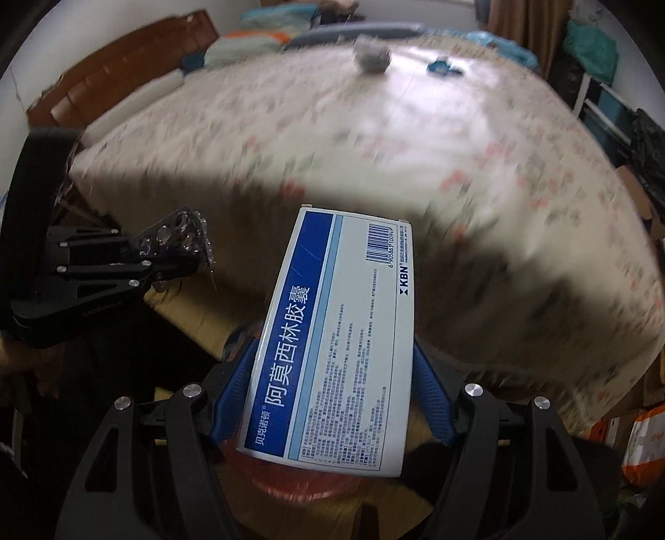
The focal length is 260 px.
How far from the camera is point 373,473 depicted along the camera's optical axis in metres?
0.073

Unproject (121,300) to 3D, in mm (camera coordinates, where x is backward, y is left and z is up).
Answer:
(-96, 103, -12)

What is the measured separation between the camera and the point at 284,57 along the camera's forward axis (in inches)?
27.79

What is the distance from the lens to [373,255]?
127mm

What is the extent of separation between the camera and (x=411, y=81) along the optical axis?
34.4cm

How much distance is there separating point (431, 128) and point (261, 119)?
22.5 cm

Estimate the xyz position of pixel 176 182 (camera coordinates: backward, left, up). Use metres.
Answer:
(-0.289, 0.208, 0.128)

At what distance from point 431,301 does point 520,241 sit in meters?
0.105

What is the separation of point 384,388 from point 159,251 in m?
0.167

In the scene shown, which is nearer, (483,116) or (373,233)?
(373,233)

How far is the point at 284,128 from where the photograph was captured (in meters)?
0.270

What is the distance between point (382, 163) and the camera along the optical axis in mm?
206

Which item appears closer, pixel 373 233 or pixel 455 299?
pixel 373 233

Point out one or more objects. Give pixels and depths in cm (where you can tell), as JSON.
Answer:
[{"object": "crumpled wad", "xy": [372, 56]}, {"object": "red bin", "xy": [299, 478], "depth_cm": 32.1}, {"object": "medicine box", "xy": [333, 345], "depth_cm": 10.2}]

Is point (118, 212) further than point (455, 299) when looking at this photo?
Yes

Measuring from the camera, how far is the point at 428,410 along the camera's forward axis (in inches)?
3.10

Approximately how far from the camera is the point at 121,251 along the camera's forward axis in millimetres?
146

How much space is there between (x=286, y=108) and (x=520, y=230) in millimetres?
338
